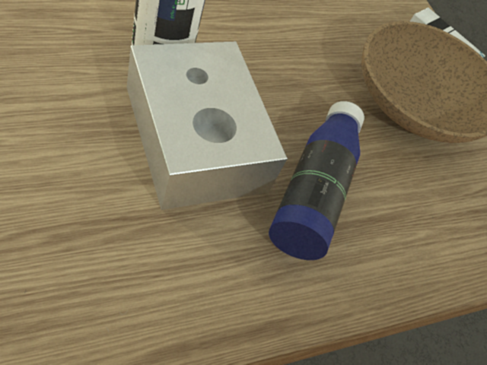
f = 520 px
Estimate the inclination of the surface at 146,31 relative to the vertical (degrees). 0
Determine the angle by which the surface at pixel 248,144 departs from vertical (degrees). 90
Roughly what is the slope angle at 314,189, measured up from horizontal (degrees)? 14
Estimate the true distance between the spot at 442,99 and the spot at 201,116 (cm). 27
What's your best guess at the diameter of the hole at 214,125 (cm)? 3
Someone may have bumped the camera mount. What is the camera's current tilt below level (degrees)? 54
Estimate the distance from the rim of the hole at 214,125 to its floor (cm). 2
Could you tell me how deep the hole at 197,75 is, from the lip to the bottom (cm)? 1
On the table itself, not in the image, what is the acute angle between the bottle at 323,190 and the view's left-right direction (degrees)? 68
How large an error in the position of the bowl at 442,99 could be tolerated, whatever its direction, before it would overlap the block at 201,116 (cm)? 11
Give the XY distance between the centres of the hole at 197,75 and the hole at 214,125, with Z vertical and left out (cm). 5
